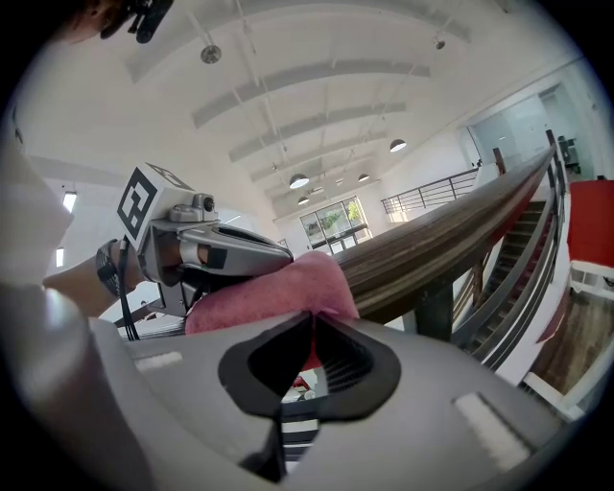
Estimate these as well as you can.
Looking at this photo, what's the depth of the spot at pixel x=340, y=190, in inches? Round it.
220 inches

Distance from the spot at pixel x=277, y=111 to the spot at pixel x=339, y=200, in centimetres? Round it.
493 centimetres

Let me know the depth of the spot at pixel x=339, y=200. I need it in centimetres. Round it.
667 centimetres

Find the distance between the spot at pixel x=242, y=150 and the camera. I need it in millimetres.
2818 millimetres

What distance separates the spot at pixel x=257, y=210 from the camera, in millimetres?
4228 millimetres

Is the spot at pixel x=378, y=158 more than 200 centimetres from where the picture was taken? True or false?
True

